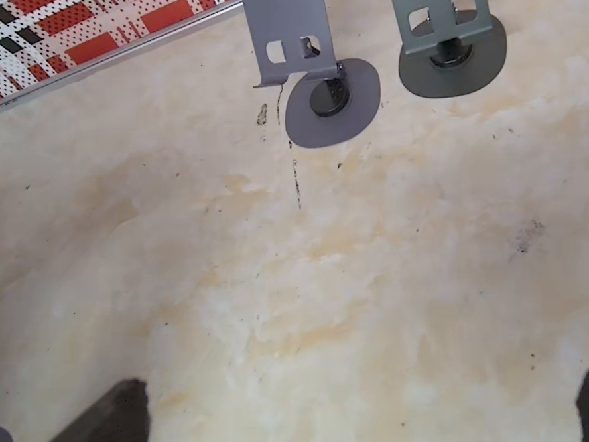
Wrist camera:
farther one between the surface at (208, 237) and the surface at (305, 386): surface at (208, 237)
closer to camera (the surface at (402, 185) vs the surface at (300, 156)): surface at (402, 185)
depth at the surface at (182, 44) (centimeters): 48.8
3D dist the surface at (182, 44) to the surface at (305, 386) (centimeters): 36.6
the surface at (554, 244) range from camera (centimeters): 23.2
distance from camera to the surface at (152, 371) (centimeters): 32.8
